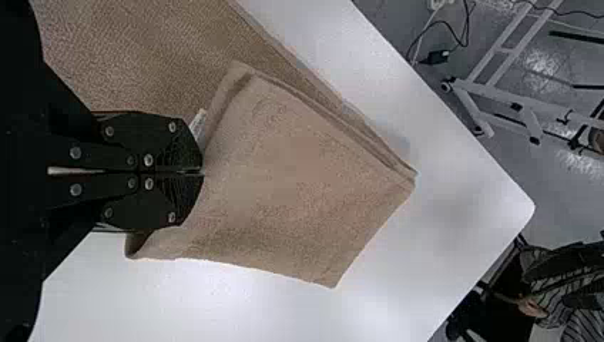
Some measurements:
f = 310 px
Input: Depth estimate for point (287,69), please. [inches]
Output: About 10.0 inches.
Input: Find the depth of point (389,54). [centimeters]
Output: About 29.7 centimeters.
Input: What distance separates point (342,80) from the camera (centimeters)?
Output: About 28.6 centimeters.
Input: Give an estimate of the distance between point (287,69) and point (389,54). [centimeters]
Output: About 10.9 centimeters.
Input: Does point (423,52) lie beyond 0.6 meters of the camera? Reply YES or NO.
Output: YES.
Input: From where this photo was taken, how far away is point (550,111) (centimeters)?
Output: About 103.8 centimeters.
